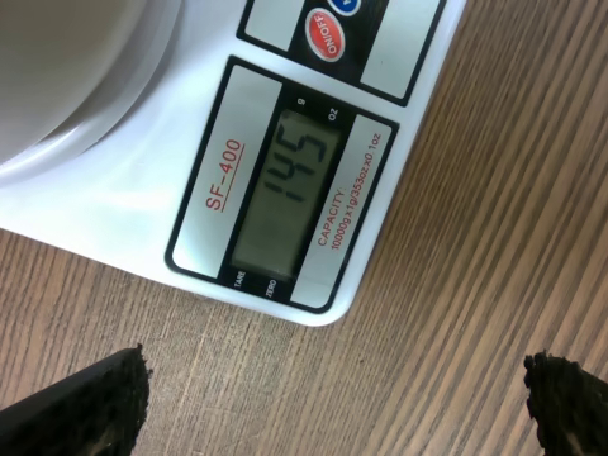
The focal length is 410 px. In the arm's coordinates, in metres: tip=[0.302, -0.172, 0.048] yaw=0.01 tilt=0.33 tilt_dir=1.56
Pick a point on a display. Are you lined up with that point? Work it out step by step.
Display: at (284, 207)
Going straight down, the gripper lands at: (345, 312)
Offset right in the image: about -0.020 m
Offset up in the image: about 0.036 m
Image right, in the arm's axes = (cos(yaw), sin(yaw)) = (cos(0.01), sin(0.01)) = (1.000, 0.010)
Image up, in the arm's axes = (-sin(yaw), cos(yaw)) = (-0.010, 1.000)
Move = offset right * image right + offset up * image up = -0.020 * (1.000, 0.010) + 0.036 * (-0.010, 1.000) = (-0.020, 0.036) m
Target = tip + move = (0.302, -0.172) + (-0.020, 0.036) = (0.282, -0.136) m
Length of the move = sqrt((-0.020)^2 + 0.036^2) = 0.041 m
Lined up (within 0.02 m)? 0.041 >= 0.02, so no
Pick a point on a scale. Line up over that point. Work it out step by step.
Scale: at (224, 198)
Going straight down, the gripper lands at: (345, 312)
Offset right in the image: about -0.038 m
Offset up in the image: about 0.039 m
Image right, in the arm's axes = (cos(yaw), sin(yaw)) = (cos(0.01), sin(0.01)) = (1.000, 0.010)
Image up, in the arm's axes = (-sin(yaw), cos(yaw)) = (-0.010, 1.000)
Move = offset right * image right + offset up * image up = -0.038 * (1.000, 0.010) + 0.039 * (-0.010, 1.000) = (-0.038, 0.039) m
Target = tip + move = (0.302, -0.172) + (-0.038, 0.039) = (0.264, -0.133) m
Length of the move = sqrt((-0.038)^2 + 0.039^2) = 0.054 m
Lined up before moving (within 0.02 m)? 0.054 >= 0.02, so no
